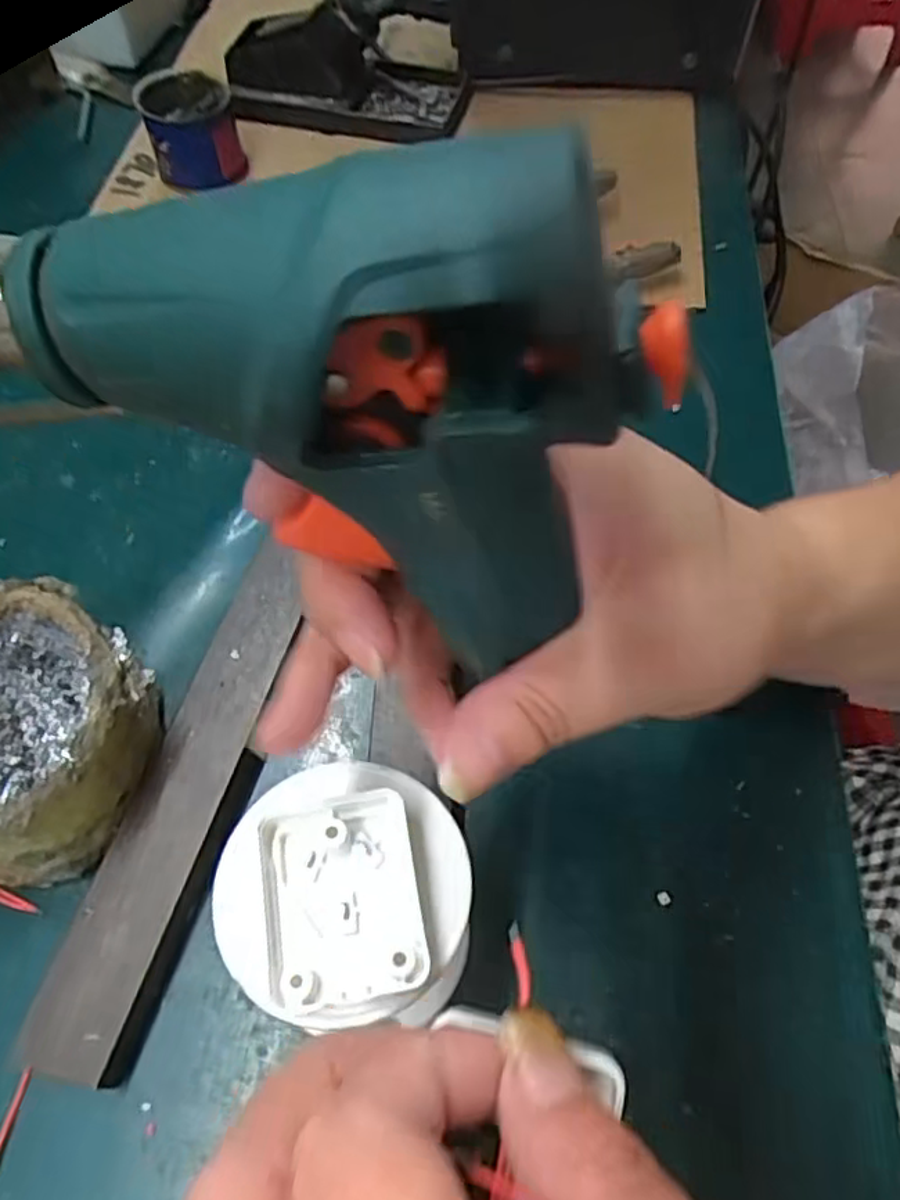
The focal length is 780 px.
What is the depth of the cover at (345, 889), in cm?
19.4
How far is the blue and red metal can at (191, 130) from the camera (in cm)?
44.5
